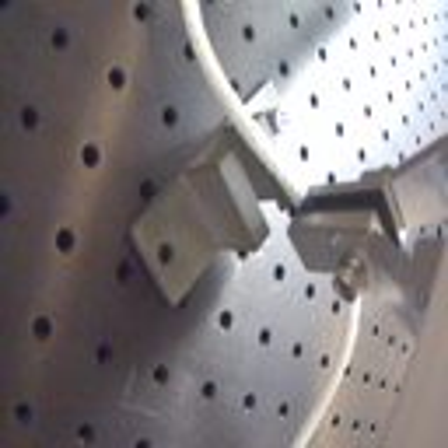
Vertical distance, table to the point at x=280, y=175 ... 36 millimetres
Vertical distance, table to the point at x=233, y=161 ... 28 millimetres
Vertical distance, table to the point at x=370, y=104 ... 0 millimetres
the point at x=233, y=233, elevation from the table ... 18 millimetres
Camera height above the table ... 130 millimetres
